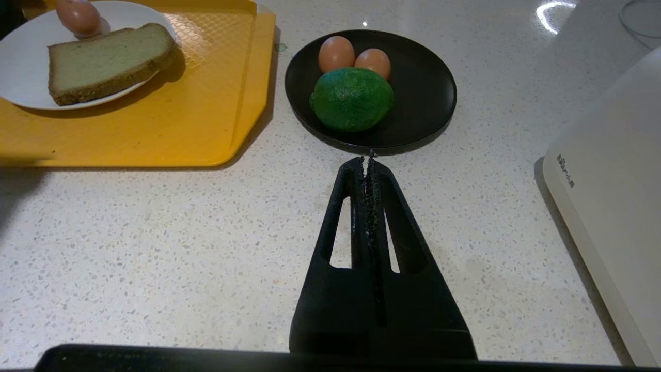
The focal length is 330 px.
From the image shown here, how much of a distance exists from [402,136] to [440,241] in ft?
0.397

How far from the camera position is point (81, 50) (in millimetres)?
381

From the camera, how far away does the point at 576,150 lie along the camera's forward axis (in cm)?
29.1

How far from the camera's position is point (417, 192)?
1.101 ft

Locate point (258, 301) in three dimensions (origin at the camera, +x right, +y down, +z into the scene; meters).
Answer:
(-0.062, 0.095, 0.273)

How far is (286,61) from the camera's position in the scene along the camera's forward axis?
430mm

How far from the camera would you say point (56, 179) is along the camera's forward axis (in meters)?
0.322

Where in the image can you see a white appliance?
[619,196]

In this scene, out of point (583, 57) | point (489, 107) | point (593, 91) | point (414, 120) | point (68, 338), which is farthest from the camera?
point (583, 57)

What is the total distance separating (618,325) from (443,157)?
20.4 centimetres

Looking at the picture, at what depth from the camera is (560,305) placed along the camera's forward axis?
284 mm

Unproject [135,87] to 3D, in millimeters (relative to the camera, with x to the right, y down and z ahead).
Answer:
(-224, -112, 368)

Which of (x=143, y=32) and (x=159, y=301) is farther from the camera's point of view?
(x=143, y=32)

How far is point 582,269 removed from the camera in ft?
0.993

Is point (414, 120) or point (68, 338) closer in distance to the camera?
point (68, 338)

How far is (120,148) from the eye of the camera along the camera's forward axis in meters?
0.345

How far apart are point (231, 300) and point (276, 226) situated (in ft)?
0.243

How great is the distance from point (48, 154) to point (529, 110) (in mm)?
544
